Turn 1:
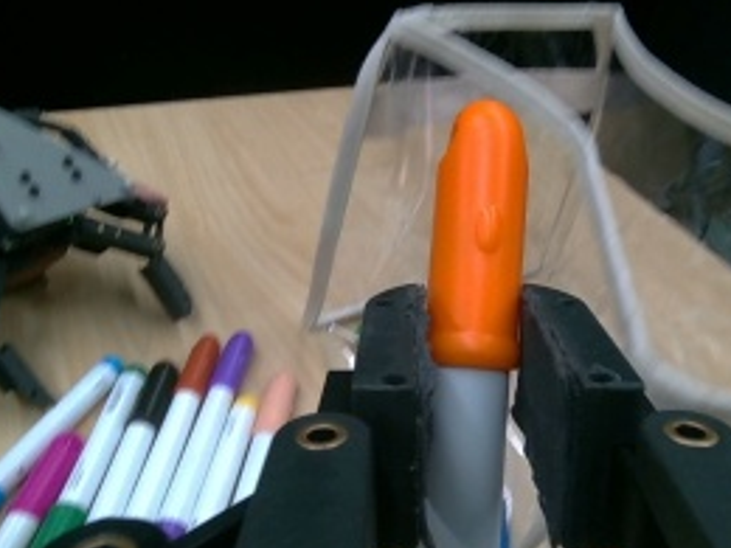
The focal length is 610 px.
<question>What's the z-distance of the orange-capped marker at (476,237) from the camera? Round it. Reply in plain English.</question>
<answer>The camera is 10 cm from the orange-capped marker at (476,237).</answer>
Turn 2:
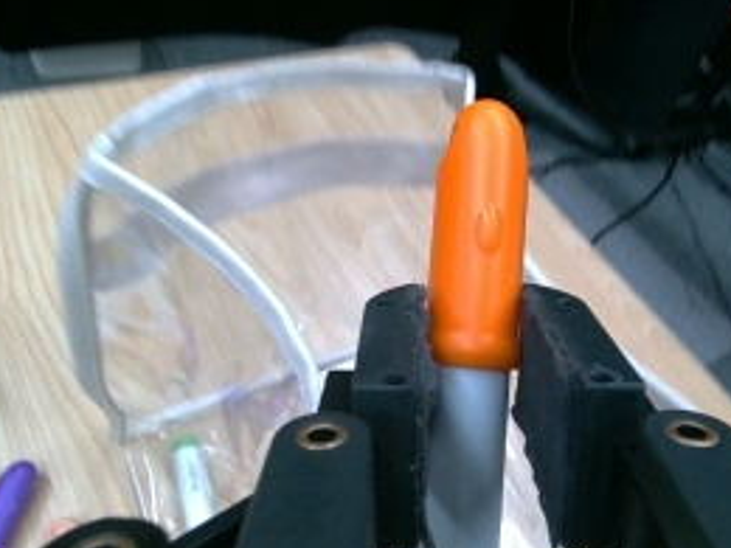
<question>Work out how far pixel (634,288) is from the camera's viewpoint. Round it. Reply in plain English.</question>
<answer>Approximately 141 cm.</answer>
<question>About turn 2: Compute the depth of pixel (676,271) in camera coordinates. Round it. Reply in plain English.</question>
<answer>It's 145 cm away.</answer>
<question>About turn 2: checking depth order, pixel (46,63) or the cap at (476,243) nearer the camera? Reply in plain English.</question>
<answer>The cap at (476,243).</answer>
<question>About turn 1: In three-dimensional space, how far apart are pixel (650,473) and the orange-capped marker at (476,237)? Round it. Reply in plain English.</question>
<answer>roughly 5 cm</answer>
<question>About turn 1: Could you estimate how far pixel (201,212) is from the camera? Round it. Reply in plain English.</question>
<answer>Roughly 49 cm.</answer>
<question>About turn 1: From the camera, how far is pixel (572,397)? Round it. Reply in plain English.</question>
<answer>7 cm from the camera.</answer>
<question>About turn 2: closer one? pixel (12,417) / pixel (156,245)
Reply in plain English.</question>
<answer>Pixel (156,245) is closest.</answer>
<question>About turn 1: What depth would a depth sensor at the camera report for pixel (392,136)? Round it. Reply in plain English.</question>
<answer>Estimated at 31 cm.</answer>
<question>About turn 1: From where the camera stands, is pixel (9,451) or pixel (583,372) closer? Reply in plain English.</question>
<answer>It's pixel (583,372).</answer>
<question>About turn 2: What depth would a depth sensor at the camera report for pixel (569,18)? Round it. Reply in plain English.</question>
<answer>Roughly 158 cm from the viewpoint.</answer>
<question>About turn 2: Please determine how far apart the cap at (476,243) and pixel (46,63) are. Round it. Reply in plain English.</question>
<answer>They're about 174 cm apart.</answer>
